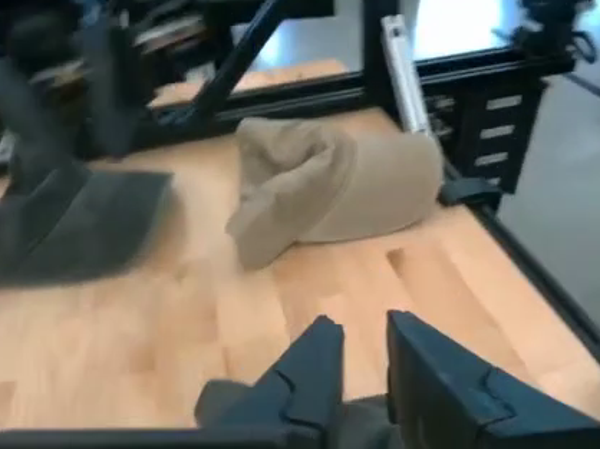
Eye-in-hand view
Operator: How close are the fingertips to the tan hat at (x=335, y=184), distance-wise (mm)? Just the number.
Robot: 288
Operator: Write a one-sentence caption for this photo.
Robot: A robot gripper hovers over a wooden table with tan and dark grey hats on it.
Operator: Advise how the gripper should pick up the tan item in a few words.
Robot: Pinch a fabric fold gently.
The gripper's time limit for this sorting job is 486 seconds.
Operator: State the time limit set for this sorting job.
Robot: The time limit is 486 seconds.
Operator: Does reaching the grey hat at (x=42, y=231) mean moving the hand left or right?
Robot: left
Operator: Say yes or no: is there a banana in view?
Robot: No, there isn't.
